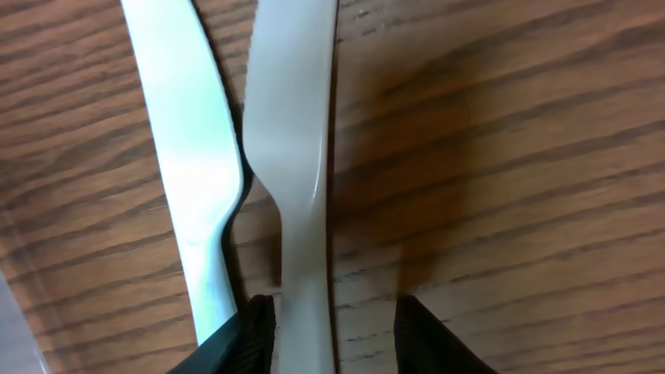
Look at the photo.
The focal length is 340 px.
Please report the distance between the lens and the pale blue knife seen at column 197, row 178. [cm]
9.2 centimetres.
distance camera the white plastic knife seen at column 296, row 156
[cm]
9.0 centimetres.
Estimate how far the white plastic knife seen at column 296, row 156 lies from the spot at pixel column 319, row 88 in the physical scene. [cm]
1.8 centimetres.
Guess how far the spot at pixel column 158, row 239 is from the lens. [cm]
10.4 centimetres.
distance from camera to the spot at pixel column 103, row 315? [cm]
11.4 centimetres.
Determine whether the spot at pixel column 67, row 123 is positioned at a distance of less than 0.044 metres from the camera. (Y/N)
N.
